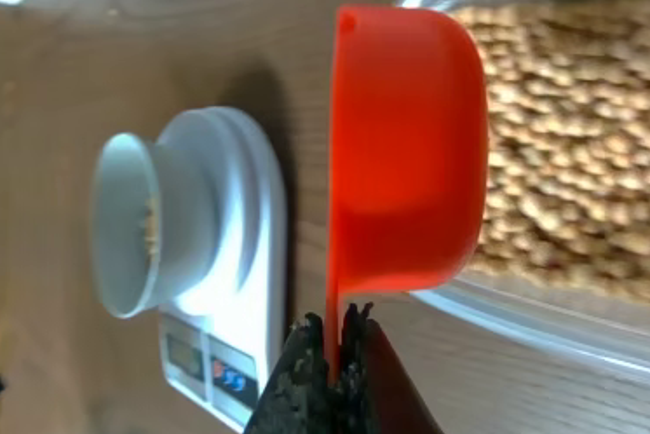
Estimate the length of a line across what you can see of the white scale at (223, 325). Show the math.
Physical size ≈ 21.9 cm
Edge pixels: (222, 108), (222, 420)
Size in the image = 420 - 108 = 312 px
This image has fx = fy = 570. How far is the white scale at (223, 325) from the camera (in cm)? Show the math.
Depth = focal length × physical size / size in the image = 570 × 21.9 / 312 = 40.0 cm
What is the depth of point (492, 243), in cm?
19.4
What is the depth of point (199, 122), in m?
0.382
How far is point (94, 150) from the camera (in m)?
0.656
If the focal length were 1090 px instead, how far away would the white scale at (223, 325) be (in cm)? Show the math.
Depth = focal length × physical size / size in the image = 1090 × 21.9 / 312 = 76.5 cm
